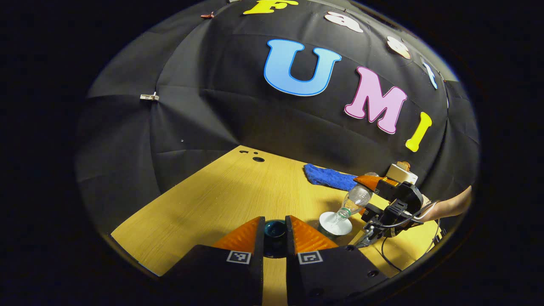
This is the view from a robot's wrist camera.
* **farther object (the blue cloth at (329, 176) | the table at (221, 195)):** The blue cloth.
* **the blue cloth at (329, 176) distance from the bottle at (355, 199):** 0.321 m.
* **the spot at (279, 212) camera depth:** 0.287 m.
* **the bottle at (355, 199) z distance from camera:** 0.222 m.
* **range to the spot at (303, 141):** 0.639 m.
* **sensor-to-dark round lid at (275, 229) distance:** 0.119 m.
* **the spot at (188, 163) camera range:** 0.626 m.
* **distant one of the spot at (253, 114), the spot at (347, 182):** The spot at (253, 114).
